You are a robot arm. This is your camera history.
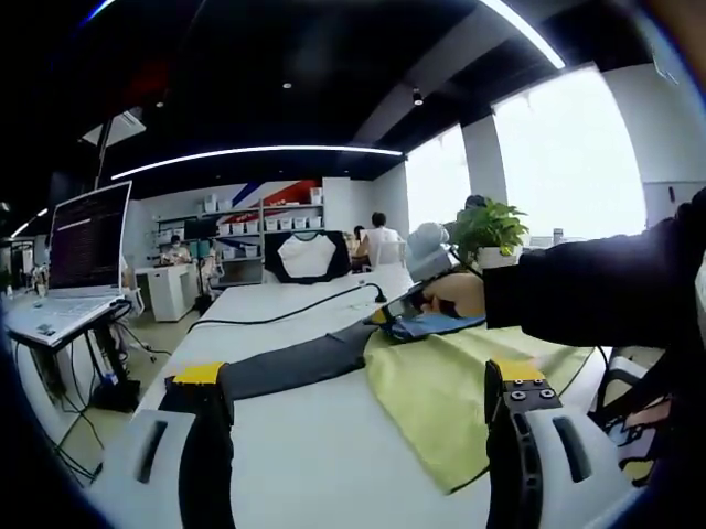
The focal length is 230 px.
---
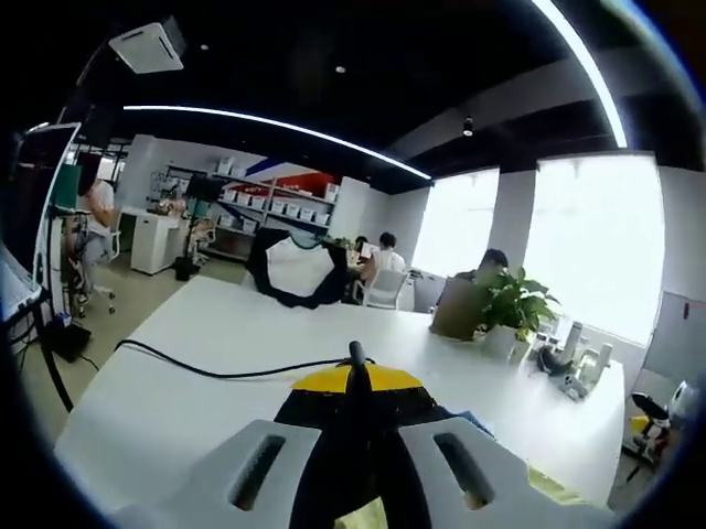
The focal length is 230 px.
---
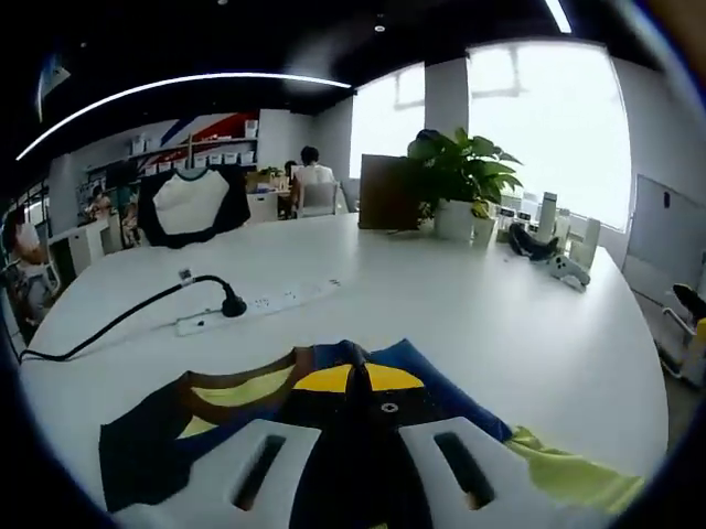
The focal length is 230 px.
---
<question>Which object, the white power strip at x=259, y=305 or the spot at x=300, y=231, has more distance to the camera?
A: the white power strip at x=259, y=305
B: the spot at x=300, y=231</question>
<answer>B</answer>
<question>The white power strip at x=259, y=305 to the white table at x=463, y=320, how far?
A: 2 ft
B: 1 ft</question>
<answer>B</answer>
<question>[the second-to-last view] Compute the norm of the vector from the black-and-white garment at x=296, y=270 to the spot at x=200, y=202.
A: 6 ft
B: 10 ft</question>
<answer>B</answer>
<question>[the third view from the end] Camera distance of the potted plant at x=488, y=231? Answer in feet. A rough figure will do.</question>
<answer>3 ft.</answer>
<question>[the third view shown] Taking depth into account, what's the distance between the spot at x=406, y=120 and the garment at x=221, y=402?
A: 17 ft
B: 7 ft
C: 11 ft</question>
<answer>C</answer>
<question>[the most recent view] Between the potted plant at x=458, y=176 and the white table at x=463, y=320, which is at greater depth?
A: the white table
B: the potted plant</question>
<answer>B</answer>
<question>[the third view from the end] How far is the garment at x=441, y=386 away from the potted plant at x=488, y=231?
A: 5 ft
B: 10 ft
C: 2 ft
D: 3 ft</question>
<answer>D</answer>
